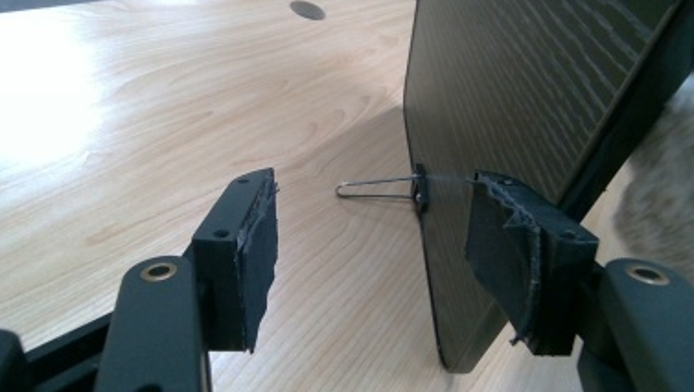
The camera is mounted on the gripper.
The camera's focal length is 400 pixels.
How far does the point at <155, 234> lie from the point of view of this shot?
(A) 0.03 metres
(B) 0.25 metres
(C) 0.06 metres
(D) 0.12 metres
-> B
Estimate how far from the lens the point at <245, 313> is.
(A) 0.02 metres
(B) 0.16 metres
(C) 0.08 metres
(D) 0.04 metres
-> C
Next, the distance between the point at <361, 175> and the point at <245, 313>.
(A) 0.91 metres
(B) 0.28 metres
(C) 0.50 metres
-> B
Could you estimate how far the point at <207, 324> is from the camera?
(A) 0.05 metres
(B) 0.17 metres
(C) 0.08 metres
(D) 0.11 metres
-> C
